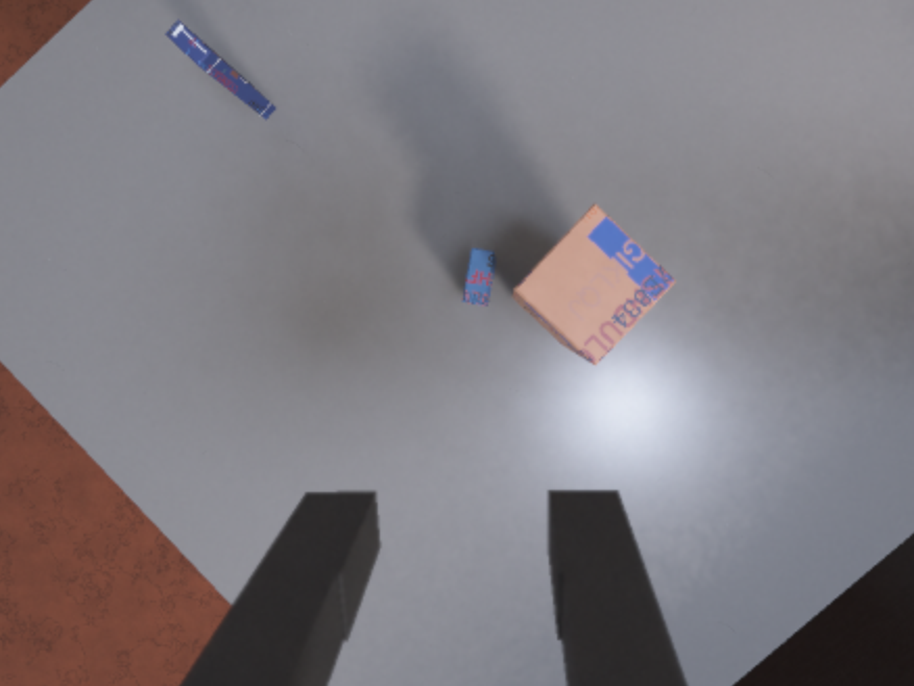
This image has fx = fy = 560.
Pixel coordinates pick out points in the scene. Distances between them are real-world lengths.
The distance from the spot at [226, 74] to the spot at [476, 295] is 17.1 cm.
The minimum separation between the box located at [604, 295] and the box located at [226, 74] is 18.5 cm.
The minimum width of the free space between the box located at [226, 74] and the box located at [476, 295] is 15.3 cm.
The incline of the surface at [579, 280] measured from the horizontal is 0°.
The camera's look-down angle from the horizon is 84°.
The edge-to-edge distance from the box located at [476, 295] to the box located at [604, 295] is 1.4 cm.
